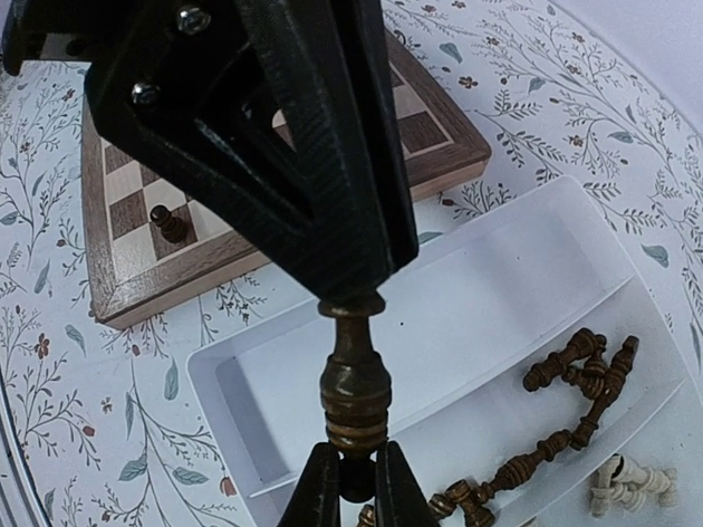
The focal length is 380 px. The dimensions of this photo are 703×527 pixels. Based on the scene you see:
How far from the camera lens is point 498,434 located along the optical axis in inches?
7.71

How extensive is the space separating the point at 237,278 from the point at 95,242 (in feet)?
0.353

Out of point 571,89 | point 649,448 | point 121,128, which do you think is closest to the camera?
point 121,128

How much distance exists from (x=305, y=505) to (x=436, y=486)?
0.157 metres

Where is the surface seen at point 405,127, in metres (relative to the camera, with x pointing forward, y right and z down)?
(0.247, 0.037, -0.092)

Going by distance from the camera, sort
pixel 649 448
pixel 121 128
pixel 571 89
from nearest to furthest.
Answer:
pixel 121 128 < pixel 649 448 < pixel 571 89

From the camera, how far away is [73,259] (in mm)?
245

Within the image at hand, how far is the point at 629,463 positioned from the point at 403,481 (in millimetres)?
205

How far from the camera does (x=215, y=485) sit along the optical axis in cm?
19.0

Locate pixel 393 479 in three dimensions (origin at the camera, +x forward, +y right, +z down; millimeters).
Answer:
(71, 9, 45)

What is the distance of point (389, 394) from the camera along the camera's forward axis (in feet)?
0.278

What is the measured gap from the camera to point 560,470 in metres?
0.179

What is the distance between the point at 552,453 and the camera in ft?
0.585

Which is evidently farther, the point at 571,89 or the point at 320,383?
the point at 571,89

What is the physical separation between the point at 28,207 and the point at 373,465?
373 millimetres

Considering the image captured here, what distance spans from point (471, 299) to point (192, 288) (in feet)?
0.565

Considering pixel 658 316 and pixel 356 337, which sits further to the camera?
pixel 658 316

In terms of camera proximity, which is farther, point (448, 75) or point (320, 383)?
point (448, 75)

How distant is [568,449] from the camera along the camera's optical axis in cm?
18.8

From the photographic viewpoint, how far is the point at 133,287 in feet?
0.689

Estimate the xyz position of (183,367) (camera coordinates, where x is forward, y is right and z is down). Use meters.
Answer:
(0.216, -0.105, 0.065)

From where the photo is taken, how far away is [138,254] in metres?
0.218

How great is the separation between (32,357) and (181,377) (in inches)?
5.53
